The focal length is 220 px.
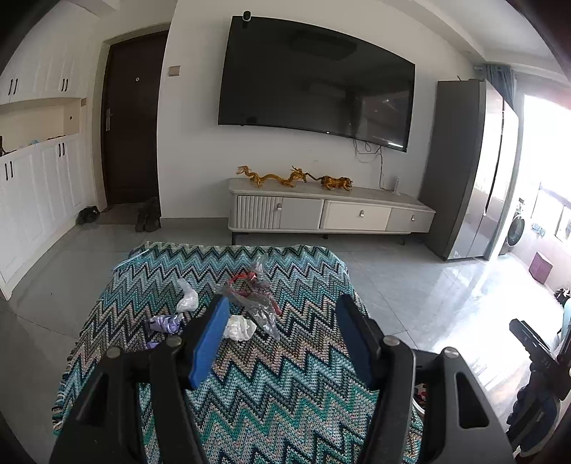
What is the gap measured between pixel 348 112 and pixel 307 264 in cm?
141.1

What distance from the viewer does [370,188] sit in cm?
182.9

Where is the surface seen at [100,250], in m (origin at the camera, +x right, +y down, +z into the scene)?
(-1.435, 0.077, 1.289)

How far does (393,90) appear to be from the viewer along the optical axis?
4.431 ft

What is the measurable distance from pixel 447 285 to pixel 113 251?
259.2 centimetres

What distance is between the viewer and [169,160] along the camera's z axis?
4.694 feet

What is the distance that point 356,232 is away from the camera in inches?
66.71

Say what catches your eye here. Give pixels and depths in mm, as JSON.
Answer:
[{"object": "large dark tv", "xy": [316, 84], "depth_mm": 1279}, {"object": "low pale media console", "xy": [330, 211], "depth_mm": 1558}]

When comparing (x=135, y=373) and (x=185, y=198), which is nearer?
(x=135, y=373)

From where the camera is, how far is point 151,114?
1.656m

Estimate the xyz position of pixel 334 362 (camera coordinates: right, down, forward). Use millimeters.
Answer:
(91, 211, 332)

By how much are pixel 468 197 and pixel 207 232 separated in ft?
7.295

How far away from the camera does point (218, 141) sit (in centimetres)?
142.2

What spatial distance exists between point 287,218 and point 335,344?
3.939 ft

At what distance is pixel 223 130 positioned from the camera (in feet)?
4.551

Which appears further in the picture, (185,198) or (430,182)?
(430,182)

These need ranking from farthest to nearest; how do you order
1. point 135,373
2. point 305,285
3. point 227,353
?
point 305,285
point 227,353
point 135,373

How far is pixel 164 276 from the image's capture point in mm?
475
